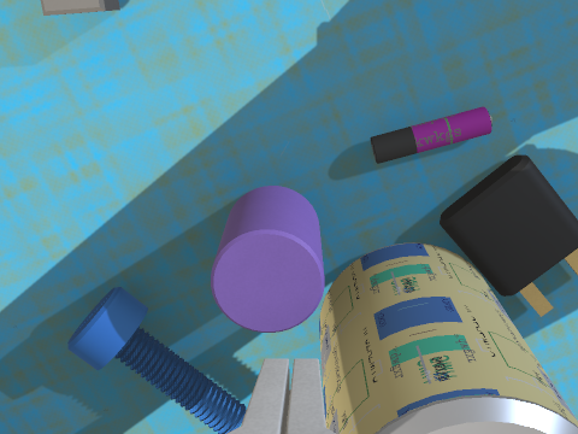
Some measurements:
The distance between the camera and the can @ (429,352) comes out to 17.2 centimetres.
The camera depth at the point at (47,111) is 23.5 centimetres.
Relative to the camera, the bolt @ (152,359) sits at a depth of 24.9 centimetres.
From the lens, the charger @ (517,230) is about 23.4 centimetres away.
